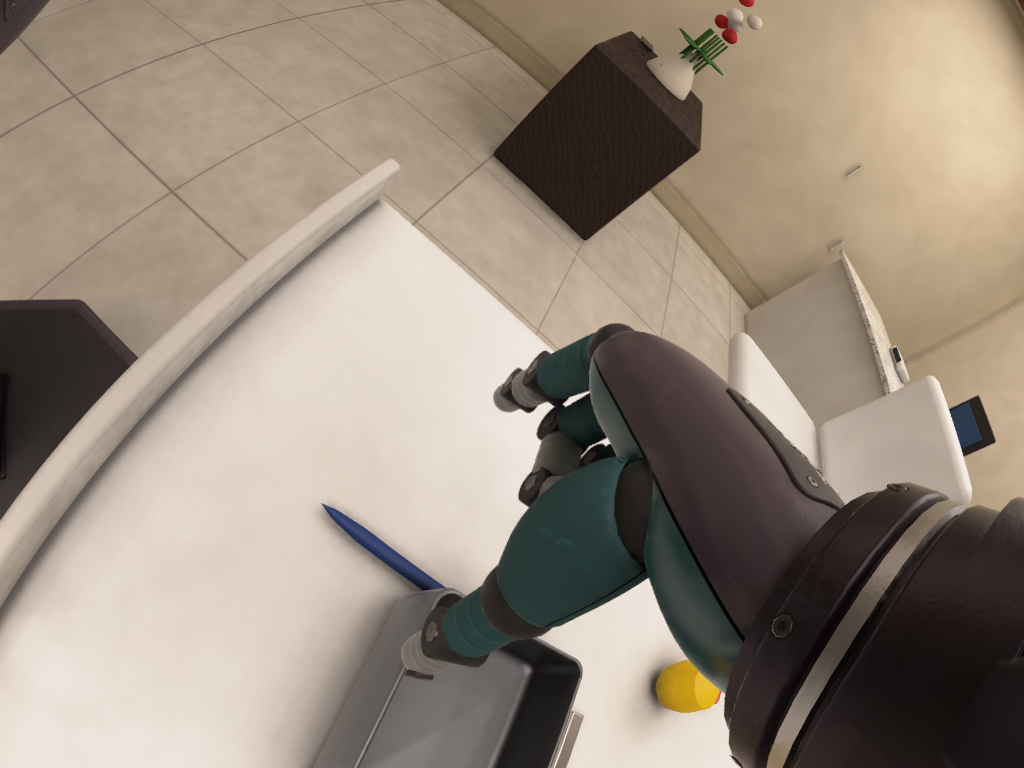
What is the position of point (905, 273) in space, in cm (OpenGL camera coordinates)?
(291.5, 81.9, -283.3)

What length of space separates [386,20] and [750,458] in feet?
9.887

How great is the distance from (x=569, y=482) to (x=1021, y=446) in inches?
148.43

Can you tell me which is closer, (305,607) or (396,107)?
(305,607)

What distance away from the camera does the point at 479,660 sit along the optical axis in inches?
5.37

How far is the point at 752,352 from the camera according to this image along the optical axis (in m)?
1.514

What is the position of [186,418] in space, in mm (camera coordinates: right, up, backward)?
(-181, -19, -237)

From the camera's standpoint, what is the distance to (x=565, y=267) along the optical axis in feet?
7.015

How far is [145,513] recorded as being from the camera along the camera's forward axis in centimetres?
20.3

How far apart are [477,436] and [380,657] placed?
17.3 centimetres

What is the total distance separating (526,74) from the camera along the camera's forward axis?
9.487 ft

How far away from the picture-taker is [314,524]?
0.261 metres

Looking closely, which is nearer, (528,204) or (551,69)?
(528,204)

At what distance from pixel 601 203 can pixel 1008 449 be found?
306.8 cm

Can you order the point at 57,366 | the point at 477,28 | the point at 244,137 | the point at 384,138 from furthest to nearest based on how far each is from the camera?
the point at 477,28 > the point at 384,138 > the point at 244,137 > the point at 57,366

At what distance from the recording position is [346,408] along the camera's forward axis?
303mm

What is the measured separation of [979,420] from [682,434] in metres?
3.108

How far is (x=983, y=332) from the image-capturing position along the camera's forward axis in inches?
105.01

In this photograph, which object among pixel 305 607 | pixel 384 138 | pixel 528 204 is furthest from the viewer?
pixel 528 204

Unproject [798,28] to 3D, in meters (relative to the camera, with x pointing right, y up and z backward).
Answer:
(1.721, 2.135, -2.112)

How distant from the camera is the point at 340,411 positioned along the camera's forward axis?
30.0 centimetres

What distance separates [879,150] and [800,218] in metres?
0.777
